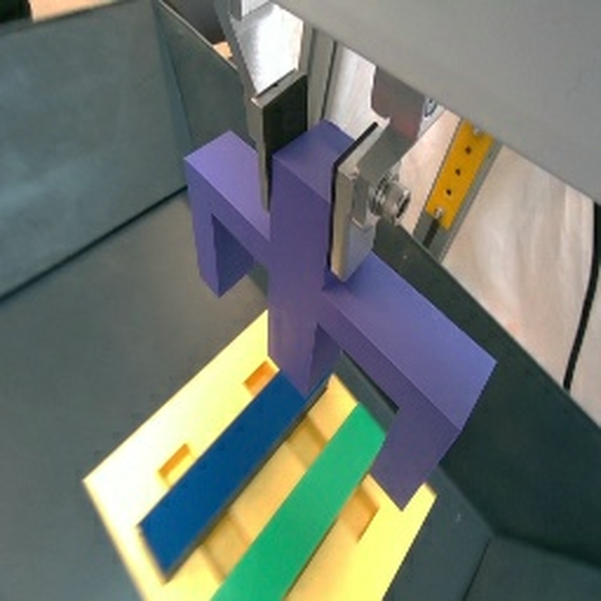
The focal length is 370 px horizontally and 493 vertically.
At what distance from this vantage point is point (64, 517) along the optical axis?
34.7 centimetres

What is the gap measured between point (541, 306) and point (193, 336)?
0.412 metres

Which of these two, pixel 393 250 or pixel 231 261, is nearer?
pixel 231 261

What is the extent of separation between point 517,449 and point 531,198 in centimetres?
20.0

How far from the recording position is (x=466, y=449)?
0.399 meters

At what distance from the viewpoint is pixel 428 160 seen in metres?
0.432

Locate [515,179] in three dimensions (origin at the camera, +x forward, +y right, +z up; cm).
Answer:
(39.7, 24.2, 9.9)

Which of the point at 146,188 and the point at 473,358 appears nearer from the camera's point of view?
the point at 473,358

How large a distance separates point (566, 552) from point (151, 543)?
38.3 cm

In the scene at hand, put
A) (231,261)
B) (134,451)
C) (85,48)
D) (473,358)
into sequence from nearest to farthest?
(473,358), (231,261), (134,451), (85,48)

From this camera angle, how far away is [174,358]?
439 mm

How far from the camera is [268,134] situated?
13.4cm

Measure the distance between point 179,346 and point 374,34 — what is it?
41.2cm

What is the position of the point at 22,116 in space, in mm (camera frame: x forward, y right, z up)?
(444, -333, 169)

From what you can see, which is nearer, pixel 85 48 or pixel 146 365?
pixel 146 365

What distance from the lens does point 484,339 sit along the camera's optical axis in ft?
1.168

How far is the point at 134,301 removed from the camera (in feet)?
1.527

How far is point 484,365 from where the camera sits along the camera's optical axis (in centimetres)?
13.9

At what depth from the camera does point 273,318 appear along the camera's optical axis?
7.50 inches

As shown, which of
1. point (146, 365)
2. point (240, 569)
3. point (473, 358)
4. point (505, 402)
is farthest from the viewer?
point (146, 365)

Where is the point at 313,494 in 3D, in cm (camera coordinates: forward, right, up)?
(31.3, 1.7, -12.5)

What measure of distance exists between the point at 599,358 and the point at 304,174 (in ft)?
1.406

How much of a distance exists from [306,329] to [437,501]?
0.324 metres
